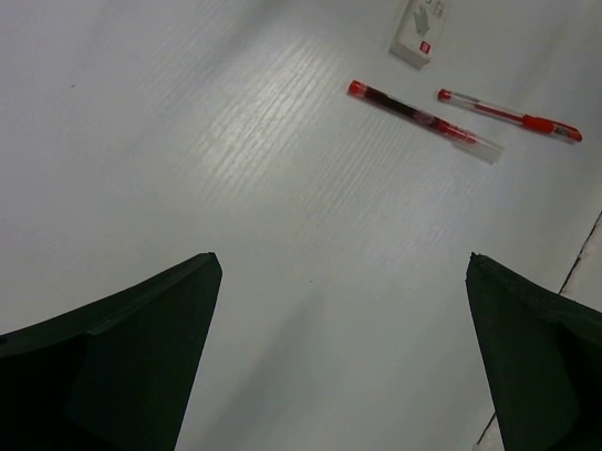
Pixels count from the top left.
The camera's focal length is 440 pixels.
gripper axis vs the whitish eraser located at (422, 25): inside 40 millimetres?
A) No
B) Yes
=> A)
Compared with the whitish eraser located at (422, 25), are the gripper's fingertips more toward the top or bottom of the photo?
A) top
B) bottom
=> B)
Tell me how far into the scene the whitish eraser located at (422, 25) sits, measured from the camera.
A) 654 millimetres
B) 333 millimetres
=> B)
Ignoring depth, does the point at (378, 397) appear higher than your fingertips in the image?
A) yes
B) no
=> B)
